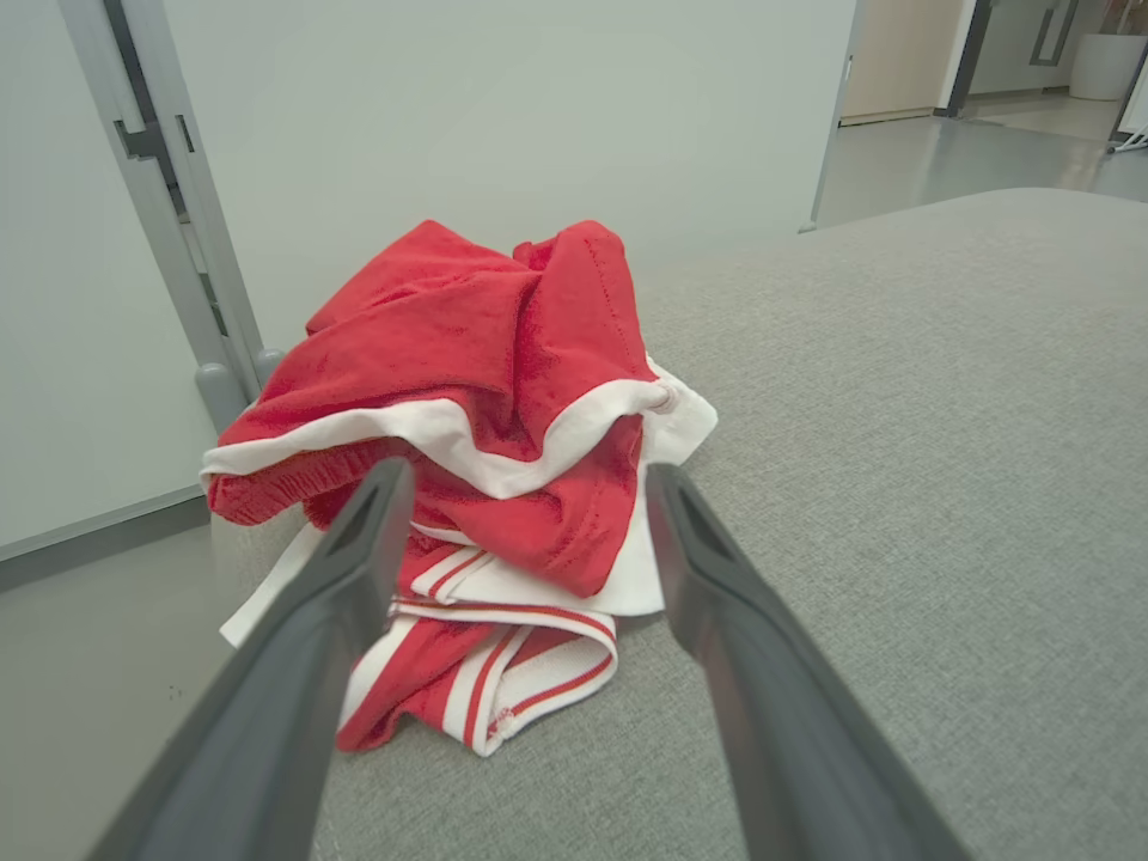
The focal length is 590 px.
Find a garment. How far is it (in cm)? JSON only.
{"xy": [470, 368], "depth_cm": 20.9}
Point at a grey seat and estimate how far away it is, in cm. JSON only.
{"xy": [975, 362], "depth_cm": 35.4}
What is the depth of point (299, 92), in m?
0.607
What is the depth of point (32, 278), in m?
0.582
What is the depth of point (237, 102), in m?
0.587
